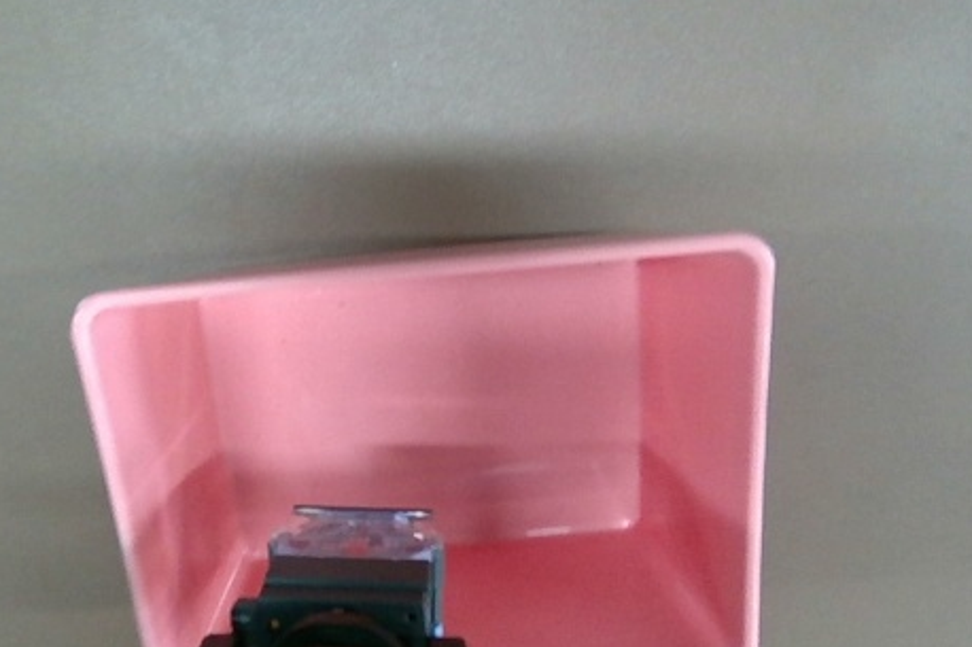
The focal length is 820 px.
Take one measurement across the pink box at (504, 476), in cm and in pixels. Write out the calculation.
Real size ≈ 14.6 cm
Endpoints: (114, 507), (763, 457)
Apparent size = √((763 − 114)² + (507 − 457)²) = 651 px
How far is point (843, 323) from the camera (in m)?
0.24
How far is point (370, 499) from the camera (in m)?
0.26
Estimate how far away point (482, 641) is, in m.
0.23
